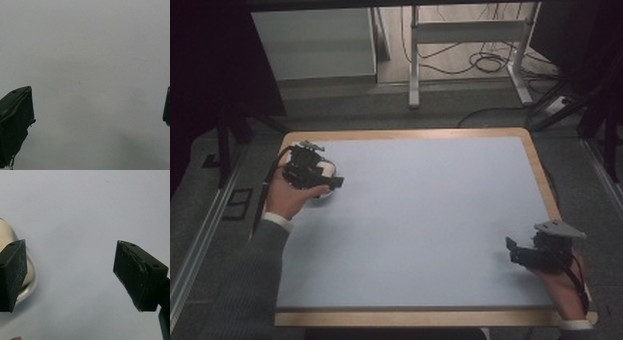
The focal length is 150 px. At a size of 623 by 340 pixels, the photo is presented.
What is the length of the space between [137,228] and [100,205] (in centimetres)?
7.1

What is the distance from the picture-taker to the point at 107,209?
0.272 meters

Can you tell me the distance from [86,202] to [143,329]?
0.683ft

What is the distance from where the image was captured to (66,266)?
0.719ft

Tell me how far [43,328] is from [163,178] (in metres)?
0.348

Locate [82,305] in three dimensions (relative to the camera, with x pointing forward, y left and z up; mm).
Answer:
(206, 4, -67)

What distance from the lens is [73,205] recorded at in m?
0.260

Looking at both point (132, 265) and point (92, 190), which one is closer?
point (132, 265)

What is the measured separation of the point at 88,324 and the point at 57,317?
4.2 centimetres

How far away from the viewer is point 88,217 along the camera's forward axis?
0.844ft

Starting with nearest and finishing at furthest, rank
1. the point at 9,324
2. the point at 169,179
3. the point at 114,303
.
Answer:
the point at 9,324 → the point at 114,303 → the point at 169,179

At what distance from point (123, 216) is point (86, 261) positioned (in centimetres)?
10.7

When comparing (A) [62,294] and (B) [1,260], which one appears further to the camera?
(A) [62,294]

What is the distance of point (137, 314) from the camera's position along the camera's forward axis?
8.62 inches

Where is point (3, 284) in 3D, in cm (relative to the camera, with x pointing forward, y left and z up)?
(7.0, 4.0, -1.5)

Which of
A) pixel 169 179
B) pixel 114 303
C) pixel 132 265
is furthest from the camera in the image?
pixel 169 179

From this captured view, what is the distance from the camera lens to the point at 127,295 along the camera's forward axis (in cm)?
22.5

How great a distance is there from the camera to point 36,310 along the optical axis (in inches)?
7.49

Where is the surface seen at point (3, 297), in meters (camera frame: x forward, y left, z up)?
(0.072, 0.041, -0.022)

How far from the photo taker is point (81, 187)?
278 mm

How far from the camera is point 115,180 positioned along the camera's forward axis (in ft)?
0.989

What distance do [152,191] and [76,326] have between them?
27.4cm

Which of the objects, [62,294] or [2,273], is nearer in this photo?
[2,273]
